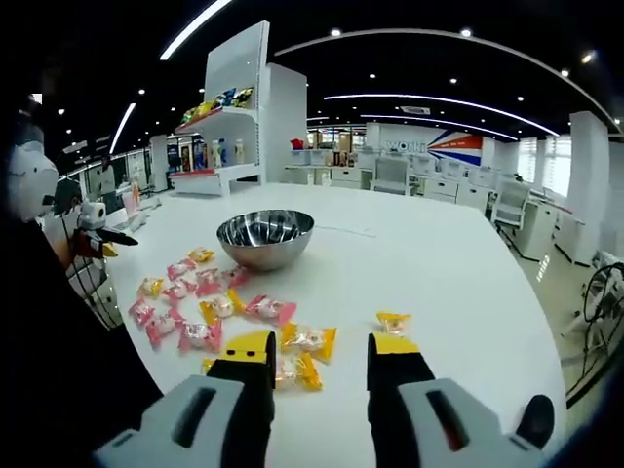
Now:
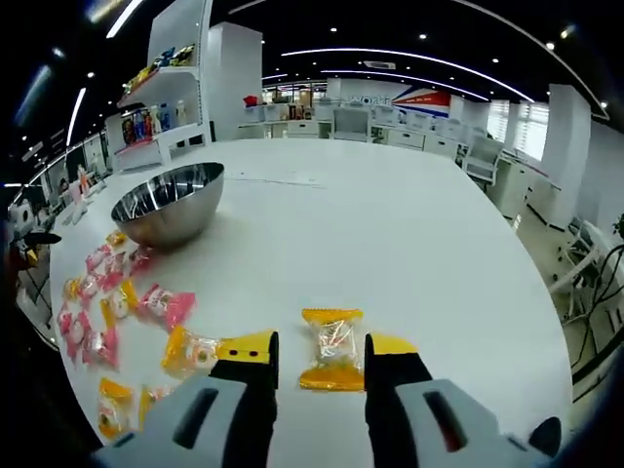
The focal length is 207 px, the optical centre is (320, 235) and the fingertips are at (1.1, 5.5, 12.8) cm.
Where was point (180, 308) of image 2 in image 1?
[287, 313]
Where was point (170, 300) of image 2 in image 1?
[281, 307]
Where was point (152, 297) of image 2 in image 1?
[263, 304]
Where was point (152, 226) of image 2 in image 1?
[259, 255]
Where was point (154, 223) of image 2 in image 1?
[262, 253]
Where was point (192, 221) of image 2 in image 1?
[288, 256]
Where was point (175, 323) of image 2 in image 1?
[284, 322]
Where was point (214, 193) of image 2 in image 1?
[306, 238]
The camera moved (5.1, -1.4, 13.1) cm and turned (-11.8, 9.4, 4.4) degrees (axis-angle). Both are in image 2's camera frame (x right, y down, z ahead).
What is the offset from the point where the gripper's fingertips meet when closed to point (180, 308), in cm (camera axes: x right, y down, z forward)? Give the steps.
In image 1: (287, 313)
Lens distortion: too large to triangulate
Estimated depth: about 16.6 cm
Right of the camera: about -14.4 cm
Down from the camera: about 7.5 cm
From the fingertips = (right, down, depth) - fingertips = (-14.4, 7.5, 16.6) - (1.1, 5.5, 12.8) = (-15.5, 2.0, 3.8) cm
Would the fingertips close on that exact spot? no
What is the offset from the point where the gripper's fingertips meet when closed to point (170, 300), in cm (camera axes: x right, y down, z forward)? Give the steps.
In image 1: (281, 307)
Lens distortion: too large to triangulate
Estimated depth: about 16.4 cm
Right of the camera: about -15.6 cm
Down from the camera: about 6.8 cm
From the fingertips = (right, down, depth) - fingertips = (-15.6, 6.8, 16.4) - (1.1, 5.5, 12.8) = (-16.7, 1.3, 3.6) cm
Would the fingertips close on that exact spot? no
